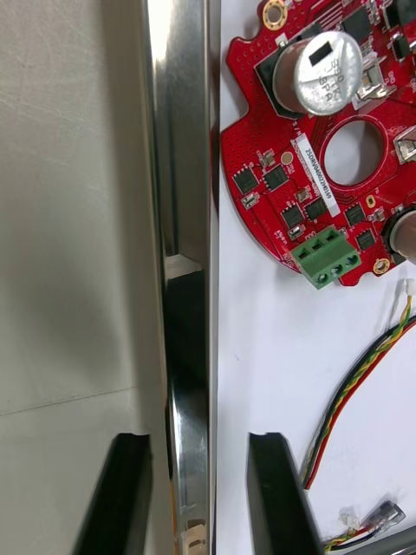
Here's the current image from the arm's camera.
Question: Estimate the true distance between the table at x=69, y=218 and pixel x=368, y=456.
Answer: about 19.0 cm

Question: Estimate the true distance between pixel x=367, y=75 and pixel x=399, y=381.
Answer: about 13.5 cm

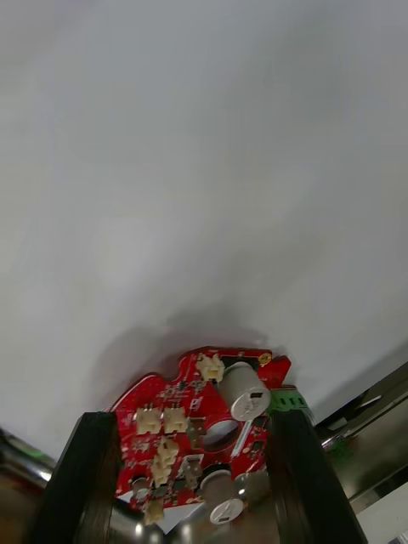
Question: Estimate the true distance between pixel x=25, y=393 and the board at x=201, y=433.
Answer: about 7.3 cm

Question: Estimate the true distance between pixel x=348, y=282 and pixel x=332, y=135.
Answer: about 5.8 cm

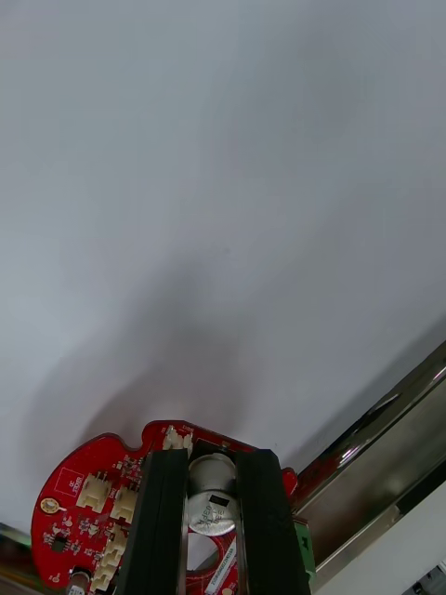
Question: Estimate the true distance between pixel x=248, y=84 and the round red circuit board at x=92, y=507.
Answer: about 14.5 cm

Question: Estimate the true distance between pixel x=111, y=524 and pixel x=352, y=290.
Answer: about 12.0 cm

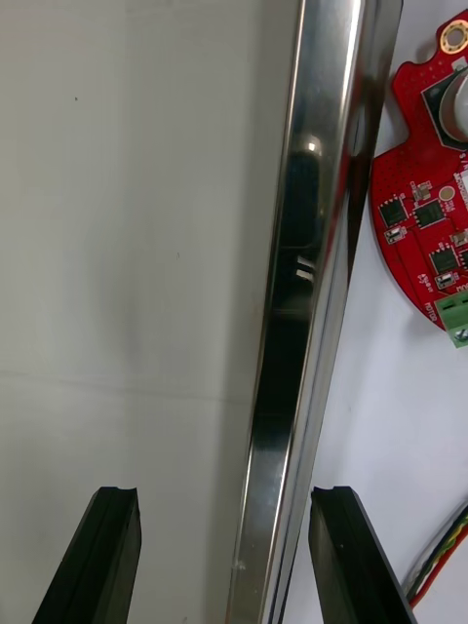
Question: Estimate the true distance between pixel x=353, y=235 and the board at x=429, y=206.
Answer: about 2.0 cm

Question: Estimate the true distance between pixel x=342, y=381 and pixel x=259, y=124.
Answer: about 8.0 cm

